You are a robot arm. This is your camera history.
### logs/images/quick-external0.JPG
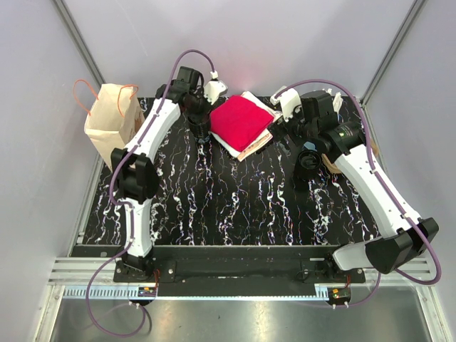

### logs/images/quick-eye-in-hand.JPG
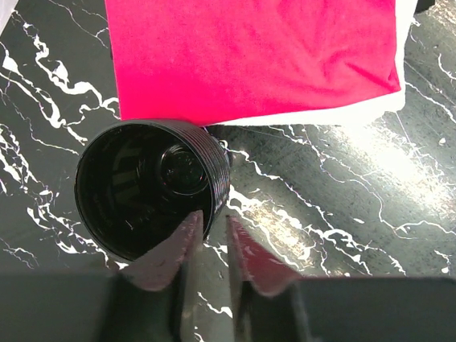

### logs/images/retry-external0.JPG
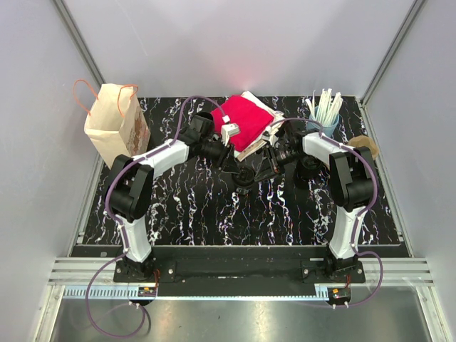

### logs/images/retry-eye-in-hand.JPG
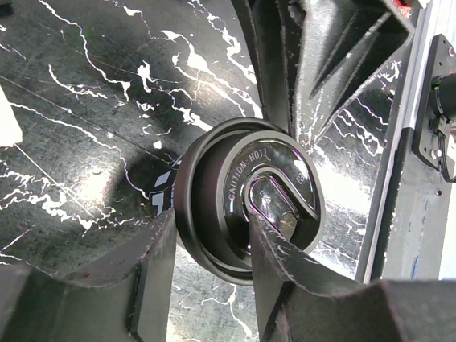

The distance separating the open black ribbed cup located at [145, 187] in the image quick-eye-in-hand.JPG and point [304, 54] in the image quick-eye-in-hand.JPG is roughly 15.8cm.
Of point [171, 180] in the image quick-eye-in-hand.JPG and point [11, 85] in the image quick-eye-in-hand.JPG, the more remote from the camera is point [11, 85] in the image quick-eye-in-hand.JPG.
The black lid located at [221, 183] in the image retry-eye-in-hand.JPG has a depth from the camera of 13.9cm.
